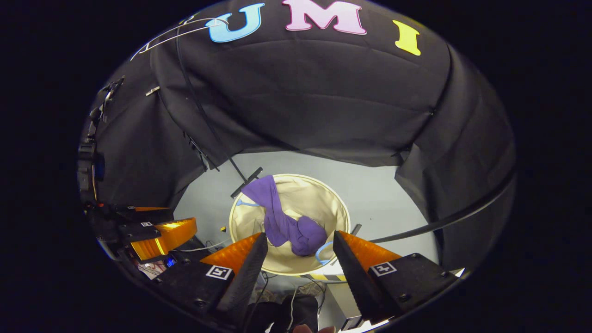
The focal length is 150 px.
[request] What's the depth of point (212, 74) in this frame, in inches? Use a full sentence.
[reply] From where the picture was taken, point (212, 74) is about 21.3 in away.
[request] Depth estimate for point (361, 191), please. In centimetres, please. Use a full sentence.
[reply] In this image, the depth of point (361, 191) is roughly 91.7 cm.
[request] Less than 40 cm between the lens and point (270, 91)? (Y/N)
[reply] N.
